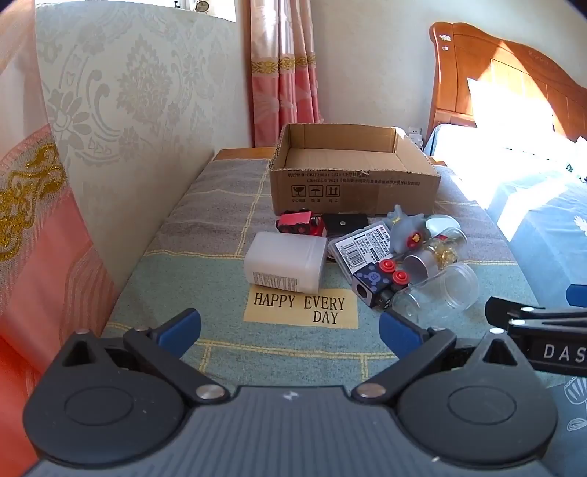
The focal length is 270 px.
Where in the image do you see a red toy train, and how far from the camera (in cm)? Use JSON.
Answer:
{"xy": [301, 224], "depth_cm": 31.5}

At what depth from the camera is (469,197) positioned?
448mm

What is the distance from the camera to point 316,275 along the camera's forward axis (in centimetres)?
27.8

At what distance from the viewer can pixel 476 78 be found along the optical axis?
1019 millimetres

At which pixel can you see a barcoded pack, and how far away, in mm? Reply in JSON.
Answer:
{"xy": [361, 248], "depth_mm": 322}

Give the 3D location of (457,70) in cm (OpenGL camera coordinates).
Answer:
(89.4, 93.5, -102.7)

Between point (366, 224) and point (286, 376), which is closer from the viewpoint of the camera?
point (286, 376)

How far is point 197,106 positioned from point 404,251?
49.4 centimetres

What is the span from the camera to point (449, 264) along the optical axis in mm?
288

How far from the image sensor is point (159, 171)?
393mm

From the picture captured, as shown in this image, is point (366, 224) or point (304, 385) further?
point (366, 224)

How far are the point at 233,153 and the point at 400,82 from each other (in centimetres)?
123.9

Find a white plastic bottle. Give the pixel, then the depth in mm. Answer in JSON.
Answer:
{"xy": [286, 262], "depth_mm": 284}

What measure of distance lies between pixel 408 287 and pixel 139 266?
338mm

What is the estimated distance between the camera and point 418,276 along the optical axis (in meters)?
0.282

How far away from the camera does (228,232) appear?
0.386 meters

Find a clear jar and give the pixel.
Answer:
(440, 292)

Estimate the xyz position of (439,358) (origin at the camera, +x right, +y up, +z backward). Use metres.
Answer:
(0.048, -0.036, -0.073)

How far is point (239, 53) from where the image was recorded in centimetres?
73.5

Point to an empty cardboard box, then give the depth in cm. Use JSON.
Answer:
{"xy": [352, 173], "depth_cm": 35.7}

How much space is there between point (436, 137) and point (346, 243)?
1286mm

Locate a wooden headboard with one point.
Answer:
[514, 84]

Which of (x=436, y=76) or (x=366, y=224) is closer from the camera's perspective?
(x=366, y=224)
